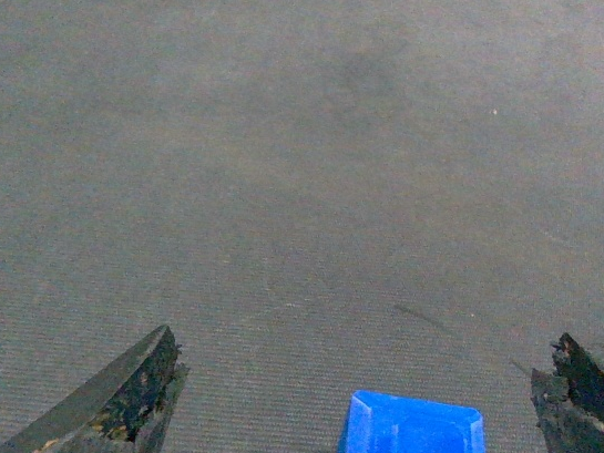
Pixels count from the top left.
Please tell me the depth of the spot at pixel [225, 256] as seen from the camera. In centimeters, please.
28.7 centimeters
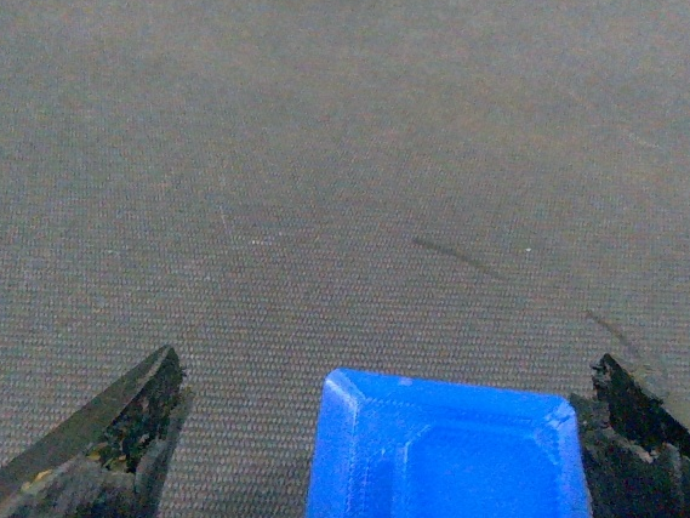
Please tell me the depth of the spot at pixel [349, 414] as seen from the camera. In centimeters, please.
7.9 centimeters
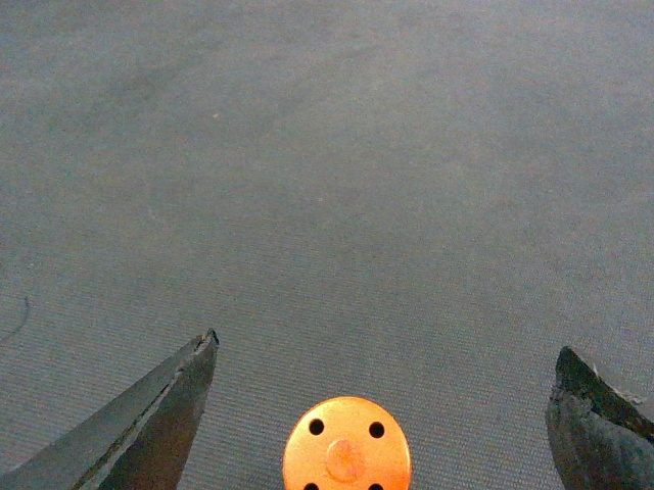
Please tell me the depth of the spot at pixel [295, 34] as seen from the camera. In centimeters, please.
59.3 centimeters
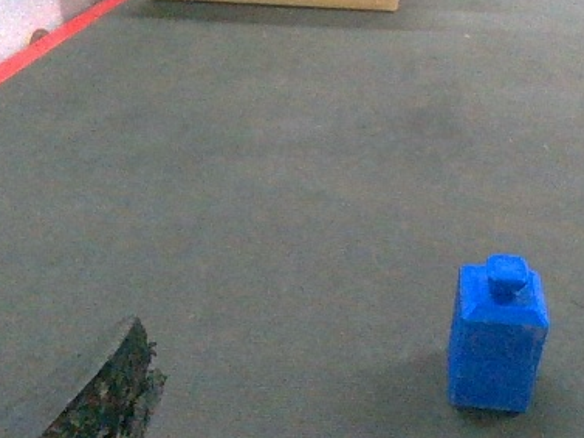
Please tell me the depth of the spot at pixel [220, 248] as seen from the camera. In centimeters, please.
50.4 centimeters
